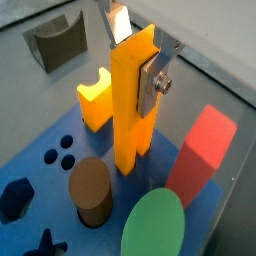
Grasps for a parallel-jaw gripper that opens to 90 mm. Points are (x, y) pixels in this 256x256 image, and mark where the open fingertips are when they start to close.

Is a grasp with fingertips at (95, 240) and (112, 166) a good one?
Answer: Yes

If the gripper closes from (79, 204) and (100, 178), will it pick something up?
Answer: No

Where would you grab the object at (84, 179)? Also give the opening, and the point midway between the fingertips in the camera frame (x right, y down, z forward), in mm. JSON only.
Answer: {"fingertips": [[66, 213], [119, 181]], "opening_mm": 62, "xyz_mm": [-34, 56, 172]}

